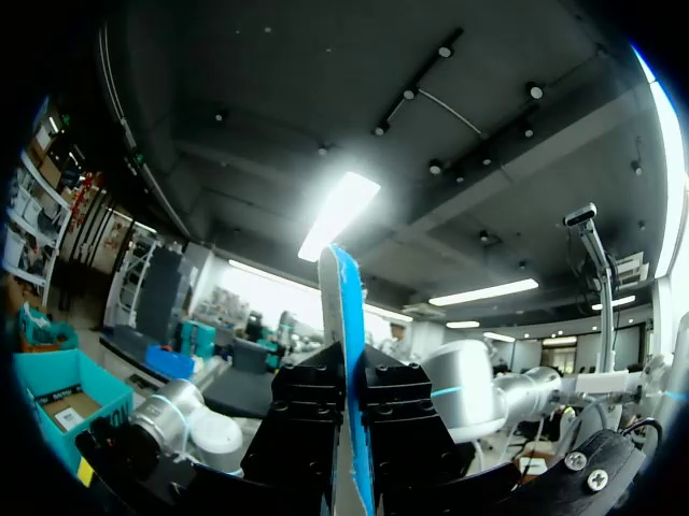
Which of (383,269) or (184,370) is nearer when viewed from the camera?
(184,370)

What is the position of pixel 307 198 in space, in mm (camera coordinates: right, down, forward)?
(-622, -945, 3123)

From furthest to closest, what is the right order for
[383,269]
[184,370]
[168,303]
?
1. [383,269]
2. [168,303]
3. [184,370]

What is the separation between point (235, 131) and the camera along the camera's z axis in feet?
7.293

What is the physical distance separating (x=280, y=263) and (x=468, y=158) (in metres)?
4.268

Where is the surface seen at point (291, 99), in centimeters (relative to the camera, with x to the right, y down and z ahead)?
(-59.6, -165.0, 178.0)

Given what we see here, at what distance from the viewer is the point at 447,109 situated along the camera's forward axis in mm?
1507

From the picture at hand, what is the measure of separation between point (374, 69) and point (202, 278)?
5442 mm

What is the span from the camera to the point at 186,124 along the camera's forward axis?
2.057 metres

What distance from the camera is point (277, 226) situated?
4.100 m

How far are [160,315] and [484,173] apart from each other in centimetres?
291.3

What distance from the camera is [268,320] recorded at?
4967mm

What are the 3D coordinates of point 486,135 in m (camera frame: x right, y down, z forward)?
(1.252, -1.192, 1.589)

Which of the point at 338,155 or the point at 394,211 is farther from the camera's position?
the point at 394,211

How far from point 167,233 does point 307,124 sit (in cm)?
467.3

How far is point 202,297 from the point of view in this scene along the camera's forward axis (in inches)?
183.13

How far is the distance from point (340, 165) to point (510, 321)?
5.961m

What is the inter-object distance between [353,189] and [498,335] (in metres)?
6.027

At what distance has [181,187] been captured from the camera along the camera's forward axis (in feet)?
10.760

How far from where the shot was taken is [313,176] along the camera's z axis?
279.2cm

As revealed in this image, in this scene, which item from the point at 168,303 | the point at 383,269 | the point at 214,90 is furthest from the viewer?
the point at 383,269

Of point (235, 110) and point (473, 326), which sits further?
point (473, 326)

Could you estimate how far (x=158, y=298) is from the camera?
1253mm
